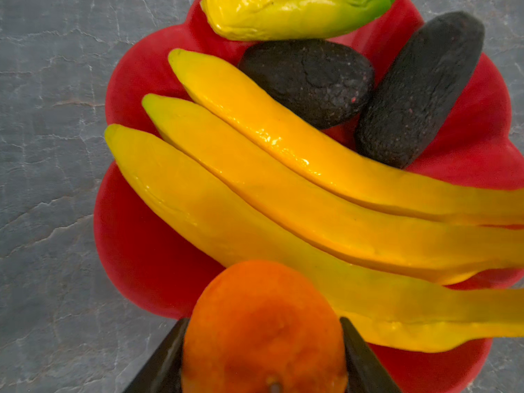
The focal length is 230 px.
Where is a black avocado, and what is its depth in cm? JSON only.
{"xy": [425, 80], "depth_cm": 13.9}
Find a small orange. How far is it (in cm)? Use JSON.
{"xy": [264, 338], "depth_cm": 7.2}
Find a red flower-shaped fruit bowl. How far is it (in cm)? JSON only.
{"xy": [157, 269], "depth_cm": 12.2}
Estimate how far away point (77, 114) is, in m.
0.185
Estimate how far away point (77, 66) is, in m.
0.194
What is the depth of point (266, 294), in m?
0.080
